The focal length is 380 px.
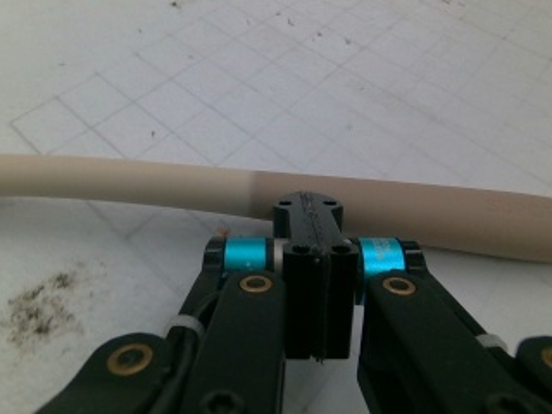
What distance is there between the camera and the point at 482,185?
139 millimetres

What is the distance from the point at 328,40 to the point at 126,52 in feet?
0.309

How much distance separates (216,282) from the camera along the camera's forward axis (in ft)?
0.248

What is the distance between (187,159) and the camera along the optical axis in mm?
136

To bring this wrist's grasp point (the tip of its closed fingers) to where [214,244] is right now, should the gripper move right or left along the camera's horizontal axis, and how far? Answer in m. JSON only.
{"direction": "left", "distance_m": 0.020}

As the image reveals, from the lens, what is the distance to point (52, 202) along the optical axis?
0.122m

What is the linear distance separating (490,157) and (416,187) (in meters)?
0.061

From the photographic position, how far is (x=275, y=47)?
175 mm

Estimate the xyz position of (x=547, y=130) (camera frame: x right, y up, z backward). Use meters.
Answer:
(0.113, 0.032, -0.157)

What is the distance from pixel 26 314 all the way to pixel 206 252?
0.063 meters

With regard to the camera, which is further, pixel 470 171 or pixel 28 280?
pixel 470 171

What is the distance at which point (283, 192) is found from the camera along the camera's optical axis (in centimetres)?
9.9

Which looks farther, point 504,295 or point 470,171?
point 470,171

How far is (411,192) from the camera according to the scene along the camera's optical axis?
0.342 feet

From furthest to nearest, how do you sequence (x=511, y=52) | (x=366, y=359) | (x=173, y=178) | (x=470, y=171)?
(x=511, y=52), (x=470, y=171), (x=173, y=178), (x=366, y=359)

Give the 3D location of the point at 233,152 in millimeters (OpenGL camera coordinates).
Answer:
(-16, 20, -139)

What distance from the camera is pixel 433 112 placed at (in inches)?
6.22

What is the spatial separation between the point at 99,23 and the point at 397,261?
177 mm

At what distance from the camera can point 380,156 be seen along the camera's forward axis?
0.143 metres

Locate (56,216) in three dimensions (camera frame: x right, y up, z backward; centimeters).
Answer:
(-7.1, -0.3, -11.9)

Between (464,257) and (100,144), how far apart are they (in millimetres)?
133

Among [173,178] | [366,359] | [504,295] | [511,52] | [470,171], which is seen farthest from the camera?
[511,52]

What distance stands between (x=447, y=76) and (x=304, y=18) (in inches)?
2.98

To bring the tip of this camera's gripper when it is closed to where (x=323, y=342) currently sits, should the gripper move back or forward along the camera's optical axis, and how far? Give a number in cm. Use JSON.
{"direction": "back", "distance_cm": 3.8}

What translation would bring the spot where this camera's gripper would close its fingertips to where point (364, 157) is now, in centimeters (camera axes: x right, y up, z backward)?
(2.6, 2.6, -2.8)

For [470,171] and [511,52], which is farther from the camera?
[511,52]

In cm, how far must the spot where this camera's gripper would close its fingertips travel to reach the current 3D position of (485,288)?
6.1
